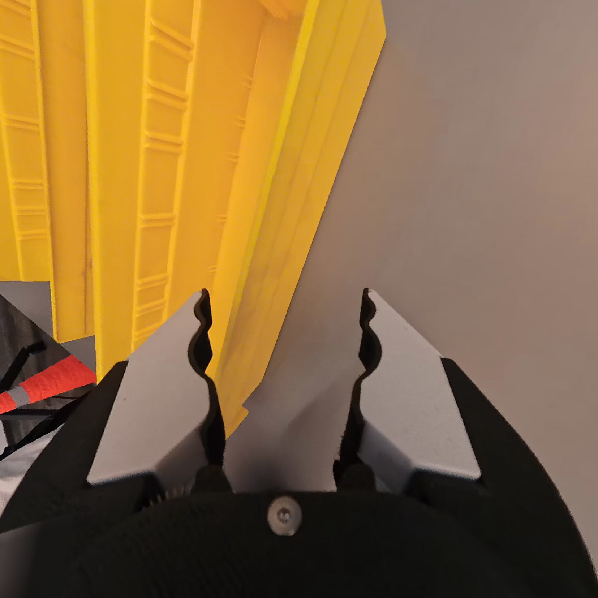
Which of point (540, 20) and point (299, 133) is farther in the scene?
point (540, 20)

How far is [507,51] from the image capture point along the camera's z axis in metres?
0.149

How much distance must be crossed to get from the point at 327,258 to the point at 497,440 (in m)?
0.164

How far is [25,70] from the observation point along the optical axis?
0.209 metres

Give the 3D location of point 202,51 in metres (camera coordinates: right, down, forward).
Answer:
(-0.054, -0.135, 0.165)

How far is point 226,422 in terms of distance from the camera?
21.2 cm

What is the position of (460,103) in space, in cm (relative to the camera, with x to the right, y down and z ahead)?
(8.4, -10.2, 16.2)

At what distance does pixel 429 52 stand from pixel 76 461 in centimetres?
22.4

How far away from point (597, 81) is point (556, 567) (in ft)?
0.624

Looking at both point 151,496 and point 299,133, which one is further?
point 299,133

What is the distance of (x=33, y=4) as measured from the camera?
13.4 cm

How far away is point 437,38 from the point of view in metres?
0.158

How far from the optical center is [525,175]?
0.519 feet

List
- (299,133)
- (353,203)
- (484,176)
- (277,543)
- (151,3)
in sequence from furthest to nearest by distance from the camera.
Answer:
1. (353,203)
2. (484,176)
3. (151,3)
4. (299,133)
5. (277,543)

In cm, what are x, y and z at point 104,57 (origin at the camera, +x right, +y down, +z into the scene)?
(-8.7, -10.7, 13.2)

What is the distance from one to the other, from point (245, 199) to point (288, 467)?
26.8 cm

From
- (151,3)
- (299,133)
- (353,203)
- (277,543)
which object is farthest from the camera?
(353,203)

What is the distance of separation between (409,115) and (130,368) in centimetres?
18.9

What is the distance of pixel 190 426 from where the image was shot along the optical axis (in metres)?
0.067

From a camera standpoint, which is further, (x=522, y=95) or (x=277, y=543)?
(x=522, y=95)

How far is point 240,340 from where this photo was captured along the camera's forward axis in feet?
0.547

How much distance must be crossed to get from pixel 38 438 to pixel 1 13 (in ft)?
2.013

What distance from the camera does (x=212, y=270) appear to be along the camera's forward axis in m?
0.259
